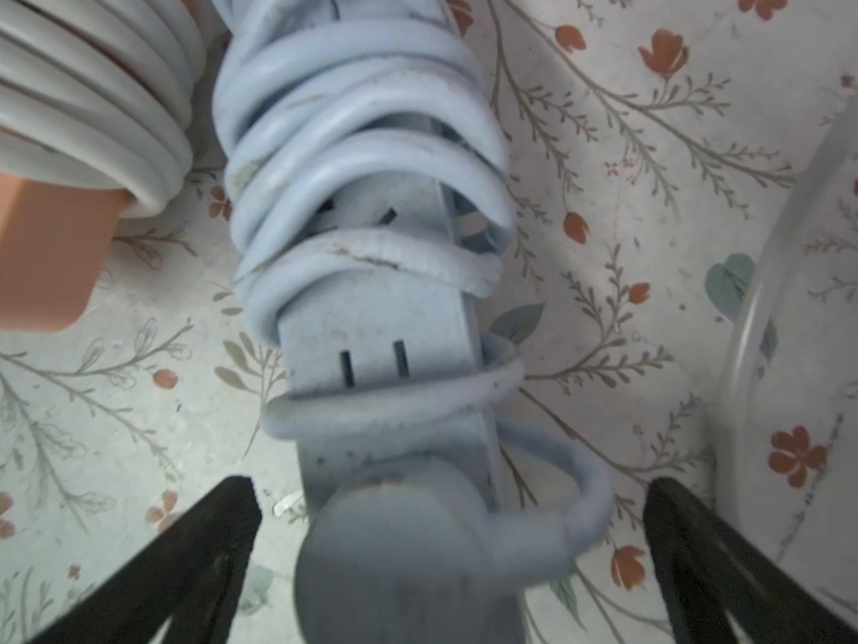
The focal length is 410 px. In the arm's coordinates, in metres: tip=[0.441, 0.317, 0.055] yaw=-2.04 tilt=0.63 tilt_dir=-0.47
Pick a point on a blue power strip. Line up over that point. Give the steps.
Blue power strip: at (383, 318)
Spot straight below the gripper: (453, 462)
Error right in the image ≈ -0.014 m
Error up in the image ≈ 0.039 m
Image right, in the arm's axes = (cos(yaw), sin(yaw)) = (cos(-2.04), sin(-2.04)) = (-0.452, -0.892)
Image up, in the arm's axes = (-sin(yaw), cos(yaw)) = (0.892, -0.452)
Move = error right × image right + error up × image up = -0.014 × (-0.452, -0.892) + 0.039 × (0.892, -0.452) = (0.041, -0.005) m
Target = tip + move = (0.441, 0.317) + (0.041, -0.005) = (0.482, 0.312) m
Length of the move = √(0.041² + (-0.005)²) = 0.041 m
Lined up before moving (within 0.02 m)? 0.041 ≥ 0.02, so no
